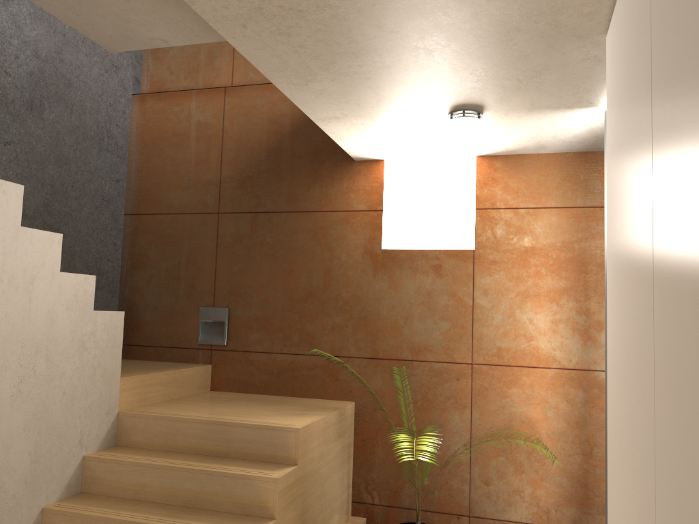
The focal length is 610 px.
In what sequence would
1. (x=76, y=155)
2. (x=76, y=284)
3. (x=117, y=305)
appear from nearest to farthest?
(x=76, y=284) < (x=76, y=155) < (x=117, y=305)

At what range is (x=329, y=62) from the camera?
98.4 inches

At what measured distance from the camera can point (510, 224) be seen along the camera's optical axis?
12.3ft

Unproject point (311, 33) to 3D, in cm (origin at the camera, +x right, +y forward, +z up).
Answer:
(-14, 224, 85)

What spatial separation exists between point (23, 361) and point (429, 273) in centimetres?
232

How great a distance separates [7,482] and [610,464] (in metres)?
2.40

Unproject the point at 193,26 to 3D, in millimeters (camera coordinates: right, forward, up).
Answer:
(-740, 2873, 1116)

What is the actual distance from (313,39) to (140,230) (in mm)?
2694

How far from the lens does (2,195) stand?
2540 mm

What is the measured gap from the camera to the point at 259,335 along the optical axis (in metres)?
4.17

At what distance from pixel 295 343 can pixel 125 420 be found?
48.1 inches

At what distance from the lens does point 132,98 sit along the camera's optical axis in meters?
4.64

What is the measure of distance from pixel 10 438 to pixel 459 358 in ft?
8.04

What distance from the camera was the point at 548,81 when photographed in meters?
2.62

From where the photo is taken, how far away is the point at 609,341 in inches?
78.8

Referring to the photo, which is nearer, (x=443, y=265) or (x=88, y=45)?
(x=443, y=265)

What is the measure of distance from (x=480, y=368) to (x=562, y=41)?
6.88 ft

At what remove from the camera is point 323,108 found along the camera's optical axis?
3060 mm

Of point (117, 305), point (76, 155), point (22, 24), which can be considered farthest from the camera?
point (117, 305)

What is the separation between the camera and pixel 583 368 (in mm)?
3571

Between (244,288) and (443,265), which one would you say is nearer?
(443,265)

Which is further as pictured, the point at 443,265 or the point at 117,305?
the point at 117,305

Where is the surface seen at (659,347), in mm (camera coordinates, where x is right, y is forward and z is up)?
(646, 1263, -179)
